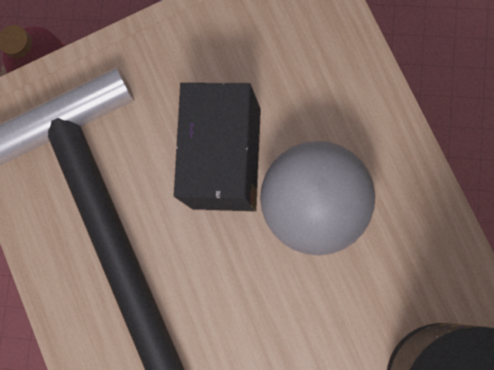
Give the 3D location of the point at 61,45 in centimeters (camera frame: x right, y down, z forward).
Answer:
(-19.6, -14.7, 83.3)

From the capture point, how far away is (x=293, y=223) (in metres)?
0.48

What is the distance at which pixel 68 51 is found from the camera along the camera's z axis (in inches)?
23.30

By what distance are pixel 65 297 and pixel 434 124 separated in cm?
49.0

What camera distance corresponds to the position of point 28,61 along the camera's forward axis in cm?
80.1

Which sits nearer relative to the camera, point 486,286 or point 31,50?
point 486,286

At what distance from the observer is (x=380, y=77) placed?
560 millimetres

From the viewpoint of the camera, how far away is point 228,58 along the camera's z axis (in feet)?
1.89

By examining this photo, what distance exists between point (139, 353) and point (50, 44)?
409mm

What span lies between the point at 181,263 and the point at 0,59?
51.9cm

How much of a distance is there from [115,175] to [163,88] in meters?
0.07

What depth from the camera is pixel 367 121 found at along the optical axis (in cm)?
55.6

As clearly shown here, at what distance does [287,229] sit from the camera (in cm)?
49.0

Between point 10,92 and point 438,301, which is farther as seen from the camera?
point 10,92

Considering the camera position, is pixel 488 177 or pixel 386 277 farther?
pixel 488 177

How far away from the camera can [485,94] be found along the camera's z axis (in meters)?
0.88

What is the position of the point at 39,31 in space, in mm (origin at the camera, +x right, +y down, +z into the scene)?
(-215, -159, 818)
